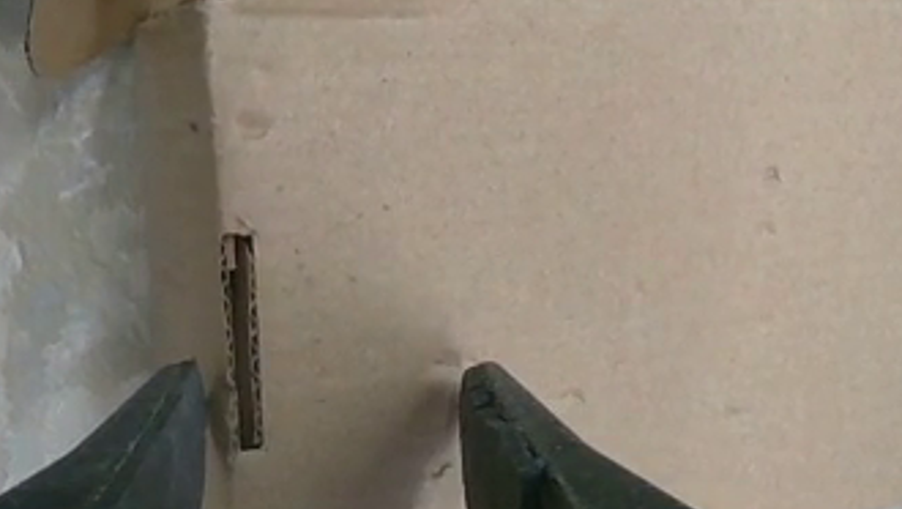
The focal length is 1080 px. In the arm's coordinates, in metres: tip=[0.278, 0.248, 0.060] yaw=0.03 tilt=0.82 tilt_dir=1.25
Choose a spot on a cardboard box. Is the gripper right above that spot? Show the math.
Cardboard box: at (717, 108)
Spot straight below the gripper: (324, 388)
Offset right in the picture ≈ 0.063 m
Offset up in the picture ≈ 0.039 m
Picture right, in the arm's axes = (cos(yaw), sin(yaw)) = (cos(0.03), sin(0.03)) = (1.000, 0.030)
Picture up, in the arm's axes = (-sin(yaw), cos(yaw)) = (-0.030, 1.000)
Move = offset right * picture right + offset up * picture up = 0.063 * (1.000, 0.030) + 0.039 * (-0.030, 1.000) = (0.062, 0.041) m
Target = tip + move = (0.278, 0.248) + (0.062, 0.041) = (0.340, 0.289) m
Distance to move = sqrt(0.062^2 + 0.041^2) = 0.074 m
Lined up (within 0.02 m)? 0.074 >= 0.02, so no
